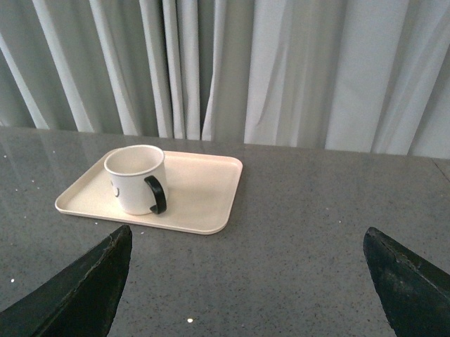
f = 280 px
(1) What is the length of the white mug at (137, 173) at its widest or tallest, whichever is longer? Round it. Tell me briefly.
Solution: About 5 inches, I think.
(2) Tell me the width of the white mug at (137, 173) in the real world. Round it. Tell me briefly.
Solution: 3 inches wide.
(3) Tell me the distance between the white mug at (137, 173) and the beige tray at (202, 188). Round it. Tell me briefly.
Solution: Estimated: 6 inches.
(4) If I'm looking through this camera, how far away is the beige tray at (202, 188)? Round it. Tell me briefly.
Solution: Approximately 21 inches.
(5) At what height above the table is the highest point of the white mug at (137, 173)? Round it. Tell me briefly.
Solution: Its top is 4 inches up.
